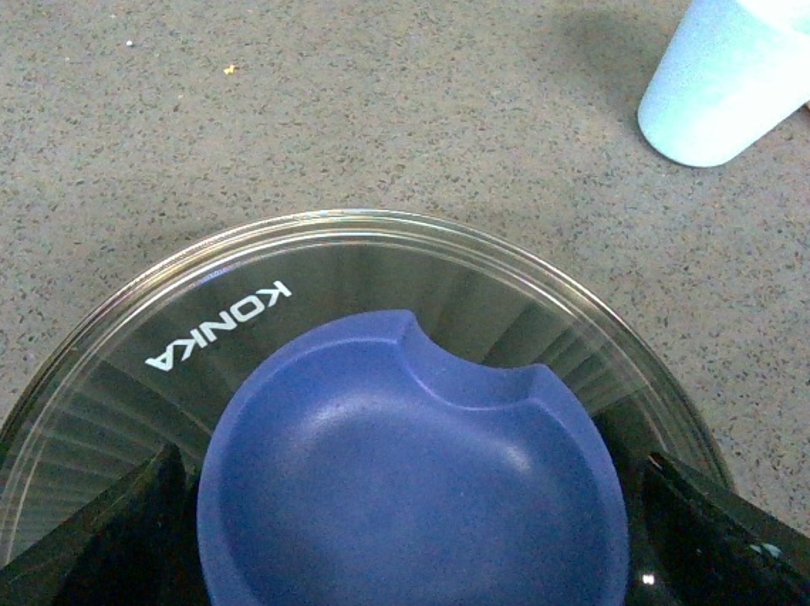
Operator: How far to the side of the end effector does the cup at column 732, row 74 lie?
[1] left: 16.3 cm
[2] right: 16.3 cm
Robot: 2
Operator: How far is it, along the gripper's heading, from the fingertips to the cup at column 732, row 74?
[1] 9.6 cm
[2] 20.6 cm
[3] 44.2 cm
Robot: 2
